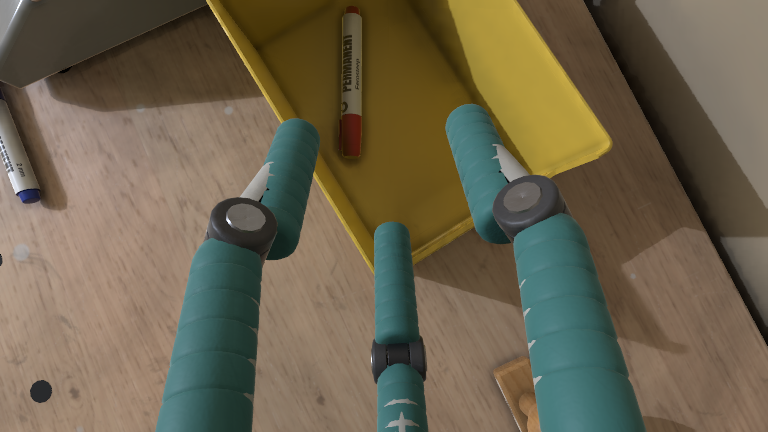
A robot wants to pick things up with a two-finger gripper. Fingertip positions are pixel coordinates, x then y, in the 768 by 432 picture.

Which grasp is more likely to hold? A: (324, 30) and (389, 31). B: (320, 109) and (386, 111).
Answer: B

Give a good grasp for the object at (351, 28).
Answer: [[331, 85], [375, 85]]

